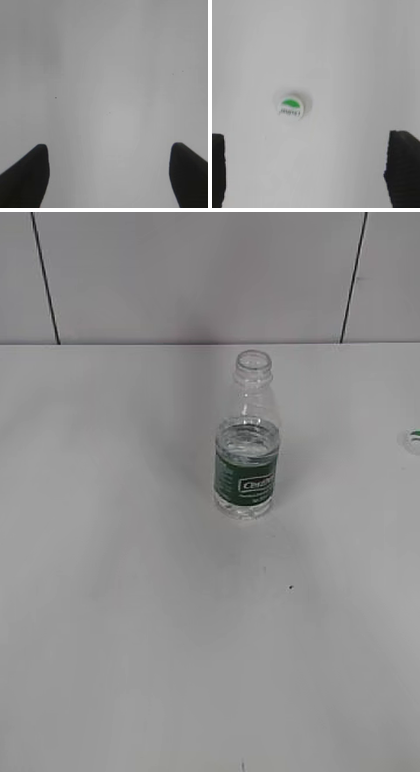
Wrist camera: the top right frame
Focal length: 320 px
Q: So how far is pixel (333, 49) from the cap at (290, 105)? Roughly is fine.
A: Approx. 0.08 m
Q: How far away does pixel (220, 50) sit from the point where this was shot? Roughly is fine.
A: Approx. 0.37 m
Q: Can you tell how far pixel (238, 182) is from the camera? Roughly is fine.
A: Approx. 0.36 m
